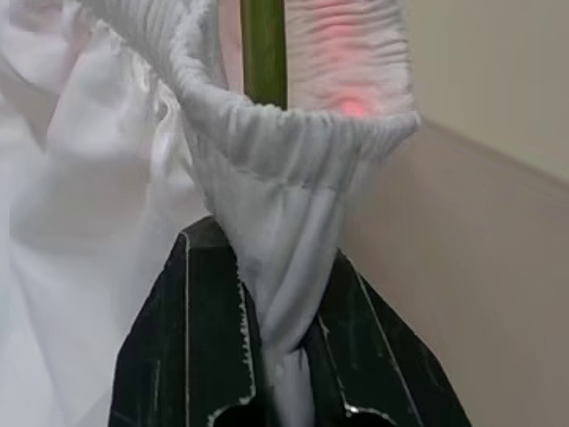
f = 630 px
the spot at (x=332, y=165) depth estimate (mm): 62
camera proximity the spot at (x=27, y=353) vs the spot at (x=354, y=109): spot at (x=354, y=109)
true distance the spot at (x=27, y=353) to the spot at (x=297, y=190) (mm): 160
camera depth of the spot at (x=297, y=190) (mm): 64
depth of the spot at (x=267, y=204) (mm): 65
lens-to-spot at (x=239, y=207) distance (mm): 67
